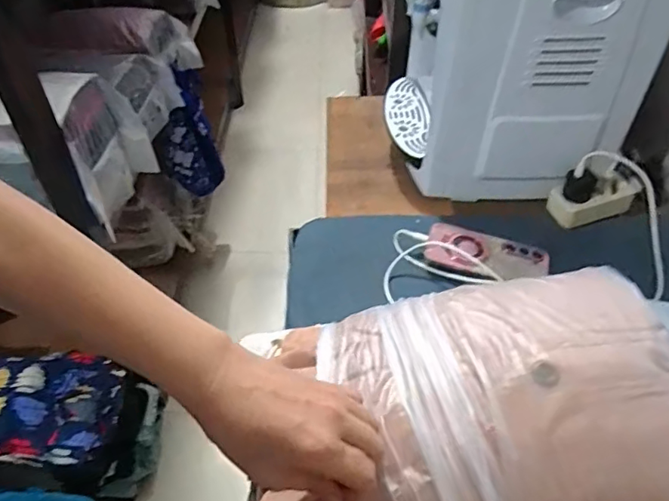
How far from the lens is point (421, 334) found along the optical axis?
44.1cm

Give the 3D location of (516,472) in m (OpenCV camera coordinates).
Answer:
(0.115, 0.143, 0.359)

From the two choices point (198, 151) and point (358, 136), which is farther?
point (198, 151)

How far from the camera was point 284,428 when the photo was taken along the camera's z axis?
314mm

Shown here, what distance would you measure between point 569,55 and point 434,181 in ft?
0.832

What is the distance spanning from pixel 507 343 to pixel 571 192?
1.625 ft

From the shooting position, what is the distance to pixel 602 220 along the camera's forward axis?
2.748ft

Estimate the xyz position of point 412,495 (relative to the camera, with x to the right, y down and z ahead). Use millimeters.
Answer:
(50, 161, 362)

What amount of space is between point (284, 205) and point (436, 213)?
5.461 ft

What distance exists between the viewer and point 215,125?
2246 millimetres

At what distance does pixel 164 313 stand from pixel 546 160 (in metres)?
0.680

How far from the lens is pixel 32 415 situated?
112.4 cm

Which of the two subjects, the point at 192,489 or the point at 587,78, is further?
the point at 192,489

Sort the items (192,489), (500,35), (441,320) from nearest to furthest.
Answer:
(441,320), (500,35), (192,489)

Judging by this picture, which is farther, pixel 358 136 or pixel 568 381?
pixel 358 136

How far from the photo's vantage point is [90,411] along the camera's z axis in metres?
1.173

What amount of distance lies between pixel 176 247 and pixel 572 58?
1.226 meters

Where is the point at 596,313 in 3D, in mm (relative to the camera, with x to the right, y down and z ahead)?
(203, 49, 442)

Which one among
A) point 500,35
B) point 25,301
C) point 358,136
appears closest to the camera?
point 25,301

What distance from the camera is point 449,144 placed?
32.91 inches

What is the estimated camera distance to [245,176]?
243.4 cm

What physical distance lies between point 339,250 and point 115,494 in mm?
868

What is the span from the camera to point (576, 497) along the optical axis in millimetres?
360
